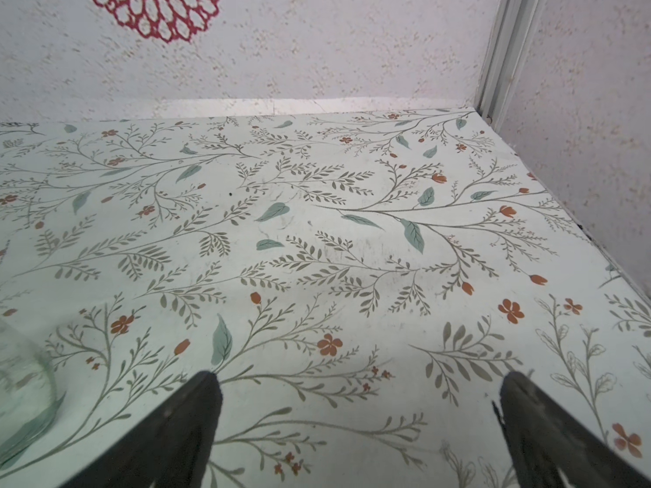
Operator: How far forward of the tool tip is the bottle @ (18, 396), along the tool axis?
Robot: 41 mm ahead.
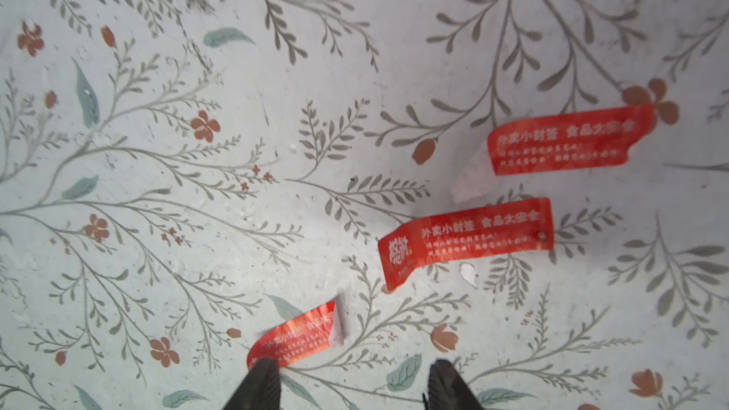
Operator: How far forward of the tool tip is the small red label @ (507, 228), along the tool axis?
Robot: 58 mm ahead.
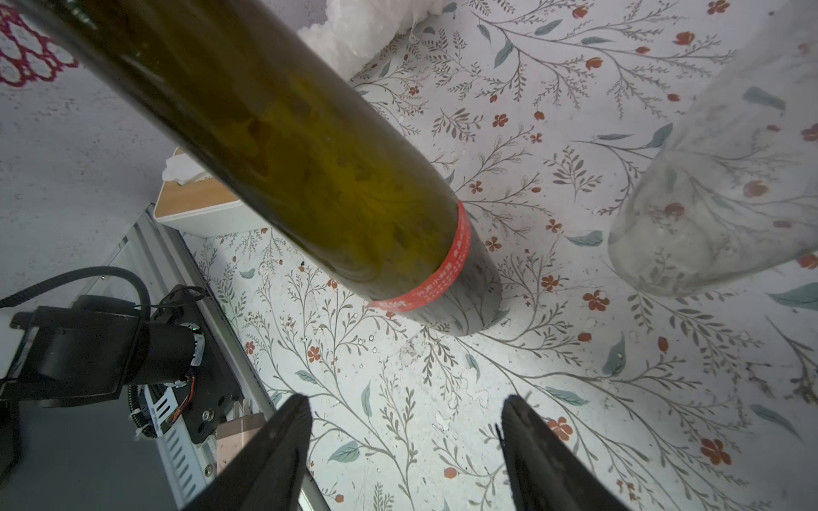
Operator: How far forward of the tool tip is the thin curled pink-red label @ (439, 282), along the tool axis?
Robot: 62 mm ahead.
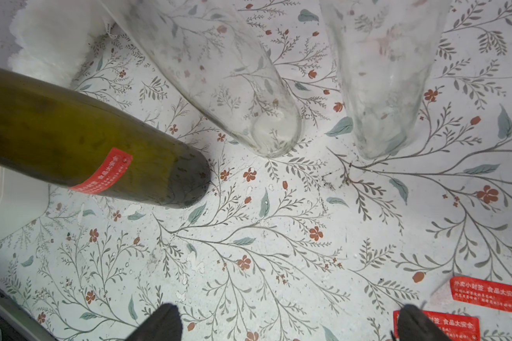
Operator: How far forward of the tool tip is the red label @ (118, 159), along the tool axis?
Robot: 139 mm ahead.
